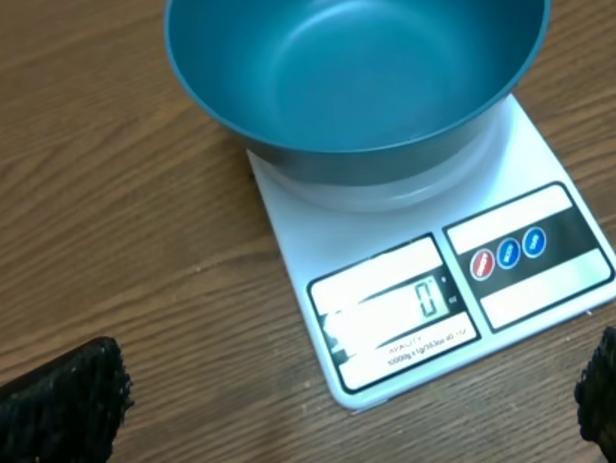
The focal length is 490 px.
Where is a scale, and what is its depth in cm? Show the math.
Position in the image: (446, 260)
Opposite edges: (294, 287), (571, 181)
Apparent size = sqrt((571 - 294)**2 + (287 - 181)**2) = 297 px
Physical size ~ 15.0 cm
Distance = focal length * physical size / apparent size = 490 * 15.0 / 297 = 24.7 cm
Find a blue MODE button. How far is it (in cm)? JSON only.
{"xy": [533, 244], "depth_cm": 23.8}
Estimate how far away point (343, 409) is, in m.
0.23
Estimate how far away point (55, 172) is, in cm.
30.4
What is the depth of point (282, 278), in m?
0.26
